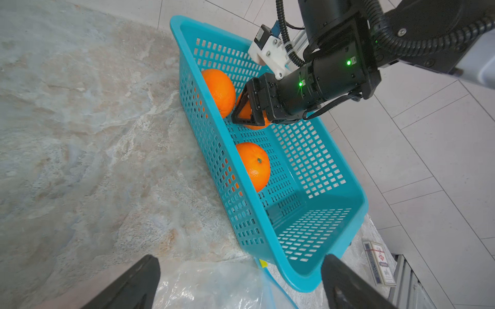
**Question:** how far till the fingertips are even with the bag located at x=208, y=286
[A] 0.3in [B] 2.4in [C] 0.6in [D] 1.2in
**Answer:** B

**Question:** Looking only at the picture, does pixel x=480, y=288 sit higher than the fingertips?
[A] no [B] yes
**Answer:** A

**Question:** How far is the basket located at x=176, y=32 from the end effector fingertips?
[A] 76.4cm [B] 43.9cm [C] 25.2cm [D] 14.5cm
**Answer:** C

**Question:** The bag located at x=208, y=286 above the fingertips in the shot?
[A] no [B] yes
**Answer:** A

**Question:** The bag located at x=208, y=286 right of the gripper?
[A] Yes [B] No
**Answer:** B

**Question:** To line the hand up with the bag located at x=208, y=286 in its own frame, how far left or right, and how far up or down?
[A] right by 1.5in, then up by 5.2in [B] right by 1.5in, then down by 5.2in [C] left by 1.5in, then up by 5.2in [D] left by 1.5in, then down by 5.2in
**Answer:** D

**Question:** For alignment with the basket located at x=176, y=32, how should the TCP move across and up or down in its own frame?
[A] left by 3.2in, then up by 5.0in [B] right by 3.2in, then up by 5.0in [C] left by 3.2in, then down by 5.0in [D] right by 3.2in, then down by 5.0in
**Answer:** A

